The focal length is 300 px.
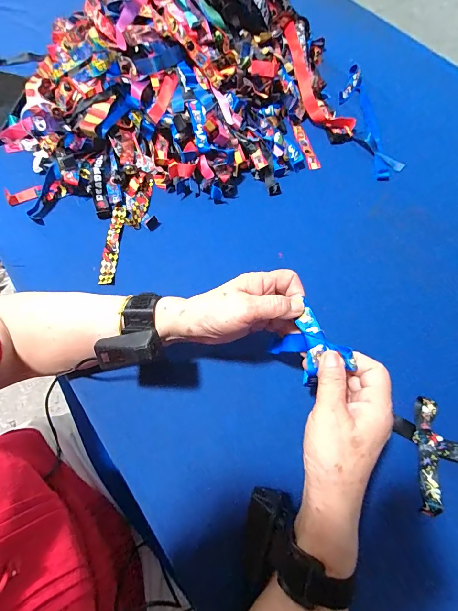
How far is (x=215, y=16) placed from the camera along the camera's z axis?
0.515m

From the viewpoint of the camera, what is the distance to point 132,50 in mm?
505

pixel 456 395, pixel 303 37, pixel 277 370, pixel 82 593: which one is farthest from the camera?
pixel 303 37

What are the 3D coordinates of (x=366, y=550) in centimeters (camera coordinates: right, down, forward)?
(24.7, 43.7, 54.2)

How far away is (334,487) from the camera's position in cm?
23.8

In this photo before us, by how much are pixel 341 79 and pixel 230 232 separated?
44.8 centimetres

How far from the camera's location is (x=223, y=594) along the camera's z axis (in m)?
0.291

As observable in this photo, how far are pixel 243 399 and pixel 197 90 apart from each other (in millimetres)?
478

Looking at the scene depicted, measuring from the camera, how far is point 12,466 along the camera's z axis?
0.245 m

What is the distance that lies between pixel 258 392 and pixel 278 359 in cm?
4.9

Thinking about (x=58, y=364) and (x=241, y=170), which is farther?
(x=241, y=170)

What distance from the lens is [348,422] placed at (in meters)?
0.247

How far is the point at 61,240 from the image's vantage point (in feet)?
1.501

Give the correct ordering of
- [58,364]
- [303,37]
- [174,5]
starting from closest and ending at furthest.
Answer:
[58,364] < [174,5] < [303,37]

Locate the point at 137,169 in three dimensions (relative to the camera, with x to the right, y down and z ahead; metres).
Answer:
(-0.147, -0.219, 0.487)

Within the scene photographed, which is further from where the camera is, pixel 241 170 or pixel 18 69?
pixel 18 69

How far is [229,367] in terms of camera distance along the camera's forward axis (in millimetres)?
393

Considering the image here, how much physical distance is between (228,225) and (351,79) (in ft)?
1.456

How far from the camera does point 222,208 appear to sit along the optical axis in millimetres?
500

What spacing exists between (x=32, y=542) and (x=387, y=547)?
0.575 meters

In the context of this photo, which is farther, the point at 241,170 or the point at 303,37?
the point at 303,37

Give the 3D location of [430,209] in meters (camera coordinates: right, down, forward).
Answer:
(0.340, -0.162, 0.512)

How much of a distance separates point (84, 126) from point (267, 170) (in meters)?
0.293
